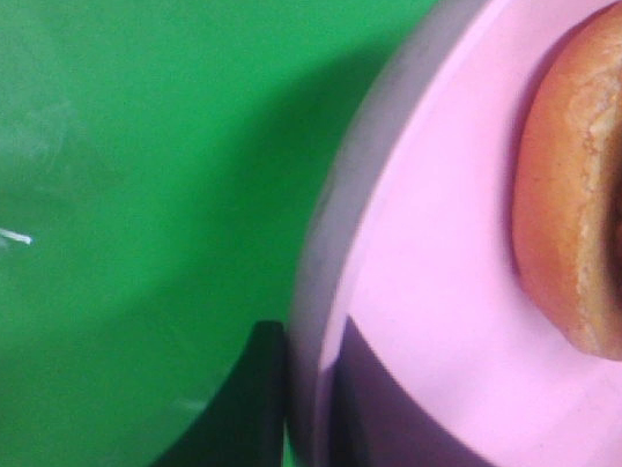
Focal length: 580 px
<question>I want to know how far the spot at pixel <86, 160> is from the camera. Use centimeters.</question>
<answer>18.4</answer>
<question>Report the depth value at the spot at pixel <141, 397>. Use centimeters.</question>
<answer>21.6</answer>
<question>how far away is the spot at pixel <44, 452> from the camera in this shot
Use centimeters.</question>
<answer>19.9</answer>
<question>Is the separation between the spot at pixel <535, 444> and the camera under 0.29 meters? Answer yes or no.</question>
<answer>Yes.</answer>
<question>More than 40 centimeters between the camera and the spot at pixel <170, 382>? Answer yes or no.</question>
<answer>No.</answer>
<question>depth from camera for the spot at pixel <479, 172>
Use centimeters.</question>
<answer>13.6</answer>
